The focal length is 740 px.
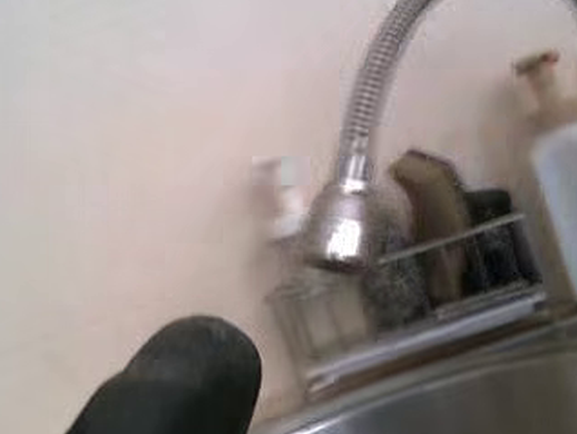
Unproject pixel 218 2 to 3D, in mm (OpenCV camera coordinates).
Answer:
(-53, -170, 621)

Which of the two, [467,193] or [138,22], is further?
[138,22]

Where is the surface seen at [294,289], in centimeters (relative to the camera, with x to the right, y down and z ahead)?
(0.6, 5.6, 57.1)

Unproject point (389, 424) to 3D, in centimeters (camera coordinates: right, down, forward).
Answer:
(6.9, 14.3, 50.3)

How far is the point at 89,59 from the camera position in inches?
25.21

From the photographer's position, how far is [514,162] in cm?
57.3

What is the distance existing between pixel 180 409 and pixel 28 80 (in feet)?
2.030

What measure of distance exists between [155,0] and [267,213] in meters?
0.192

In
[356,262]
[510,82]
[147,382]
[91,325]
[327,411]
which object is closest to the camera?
[147,382]

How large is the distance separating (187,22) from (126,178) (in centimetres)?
13.5

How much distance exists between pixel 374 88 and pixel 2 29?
1.279ft

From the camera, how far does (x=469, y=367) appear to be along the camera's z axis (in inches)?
19.66

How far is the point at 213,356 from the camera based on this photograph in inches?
3.53

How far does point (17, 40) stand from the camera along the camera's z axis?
65.0cm

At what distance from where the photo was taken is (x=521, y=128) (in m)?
0.571

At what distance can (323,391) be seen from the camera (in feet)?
1.783

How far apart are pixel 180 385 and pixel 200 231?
55.0cm

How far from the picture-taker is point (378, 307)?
21.87 inches

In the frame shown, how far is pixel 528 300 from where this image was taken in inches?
20.40

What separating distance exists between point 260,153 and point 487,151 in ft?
0.600

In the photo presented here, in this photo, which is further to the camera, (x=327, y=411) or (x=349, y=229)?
(x=327, y=411)

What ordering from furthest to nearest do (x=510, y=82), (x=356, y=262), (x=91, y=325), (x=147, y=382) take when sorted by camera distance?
(x=91, y=325)
(x=510, y=82)
(x=356, y=262)
(x=147, y=382)

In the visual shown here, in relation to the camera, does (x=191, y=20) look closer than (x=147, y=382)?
No
